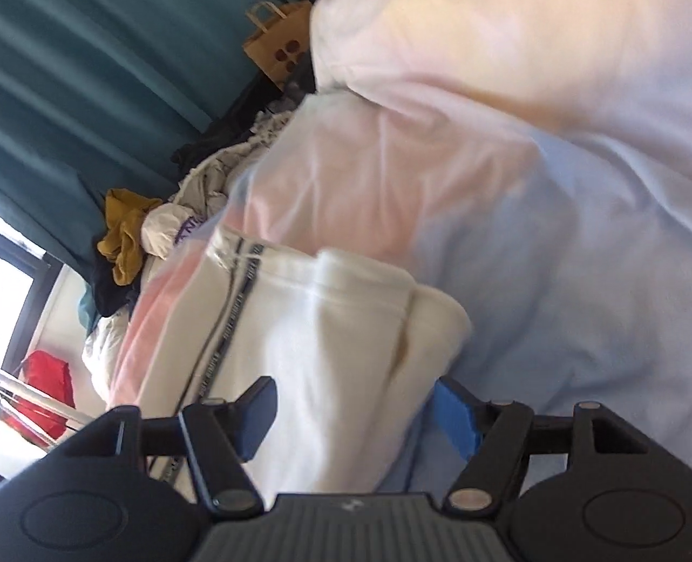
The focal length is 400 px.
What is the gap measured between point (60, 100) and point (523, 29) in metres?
1.465

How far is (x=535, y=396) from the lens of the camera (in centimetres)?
15.7

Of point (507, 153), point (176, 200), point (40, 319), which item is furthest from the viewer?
point (40, 319)

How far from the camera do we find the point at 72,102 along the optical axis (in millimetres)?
1060

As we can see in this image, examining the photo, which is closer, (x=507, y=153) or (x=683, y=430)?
(x=683, y=430)

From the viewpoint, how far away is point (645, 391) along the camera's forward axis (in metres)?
0.122

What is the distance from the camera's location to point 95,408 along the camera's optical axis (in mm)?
1208

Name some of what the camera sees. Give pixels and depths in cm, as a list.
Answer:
- paper bag (277, 40): 115.6 cm
- sheet (618, 256): 15.8 cm

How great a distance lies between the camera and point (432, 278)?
228 mm

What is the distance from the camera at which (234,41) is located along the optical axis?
52.21 inches

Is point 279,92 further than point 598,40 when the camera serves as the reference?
Yes

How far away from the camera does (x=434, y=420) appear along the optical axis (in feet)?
0.606

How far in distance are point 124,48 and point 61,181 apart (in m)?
0.521

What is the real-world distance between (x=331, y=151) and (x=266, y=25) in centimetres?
108.5

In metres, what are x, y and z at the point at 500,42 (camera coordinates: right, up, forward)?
(0.101, 0.158, 0.218)

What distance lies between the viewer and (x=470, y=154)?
0.255 m

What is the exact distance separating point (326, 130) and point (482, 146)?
20.5 centimetres

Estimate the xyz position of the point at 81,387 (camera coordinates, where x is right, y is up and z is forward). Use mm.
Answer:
(-1003, -398, 1245)
